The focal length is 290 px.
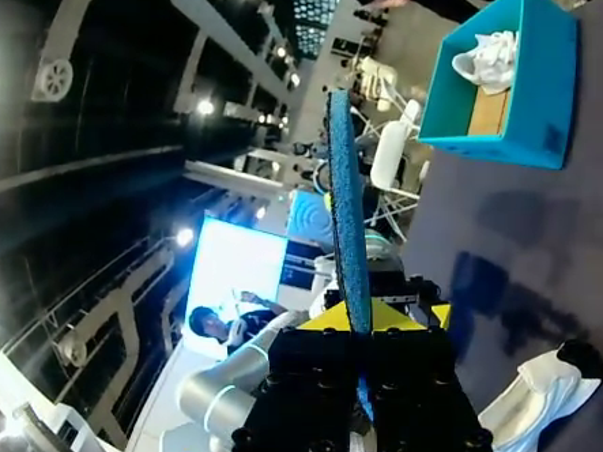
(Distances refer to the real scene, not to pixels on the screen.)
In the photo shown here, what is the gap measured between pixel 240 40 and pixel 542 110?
7247 millimetres

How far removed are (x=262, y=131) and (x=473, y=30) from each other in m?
6.888

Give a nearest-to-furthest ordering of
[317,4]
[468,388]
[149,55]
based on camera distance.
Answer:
[468,388] → [149,55] → [317,4]

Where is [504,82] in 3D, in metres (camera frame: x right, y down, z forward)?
(0.399, -0.289, 0.416)

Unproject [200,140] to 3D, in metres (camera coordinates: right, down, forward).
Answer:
(-2.419, -1.880, 6.204)

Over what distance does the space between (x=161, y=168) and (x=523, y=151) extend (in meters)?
6.102

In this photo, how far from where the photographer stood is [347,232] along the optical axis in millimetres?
87

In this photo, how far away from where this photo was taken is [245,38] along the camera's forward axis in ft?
19.380

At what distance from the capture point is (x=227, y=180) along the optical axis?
20.222ft

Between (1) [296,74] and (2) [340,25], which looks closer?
(2) [340,25]

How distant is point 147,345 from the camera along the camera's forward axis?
216.53 inches

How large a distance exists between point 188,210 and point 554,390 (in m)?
6.870

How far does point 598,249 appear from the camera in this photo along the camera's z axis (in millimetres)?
219

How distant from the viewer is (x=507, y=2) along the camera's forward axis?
0.945 feet

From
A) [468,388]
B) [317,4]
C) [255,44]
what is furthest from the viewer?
[255,44]

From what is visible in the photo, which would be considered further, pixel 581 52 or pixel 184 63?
pixel 184 63

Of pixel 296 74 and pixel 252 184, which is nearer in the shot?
pixel 252 184

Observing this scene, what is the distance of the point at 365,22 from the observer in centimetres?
541.7

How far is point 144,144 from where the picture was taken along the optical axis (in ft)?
15.476

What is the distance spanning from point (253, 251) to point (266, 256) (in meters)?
0.095

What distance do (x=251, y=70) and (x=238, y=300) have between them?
635.4 cm

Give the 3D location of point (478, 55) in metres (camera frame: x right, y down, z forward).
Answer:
(0.353, -0.355, 0.431)

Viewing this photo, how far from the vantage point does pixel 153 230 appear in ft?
18.280
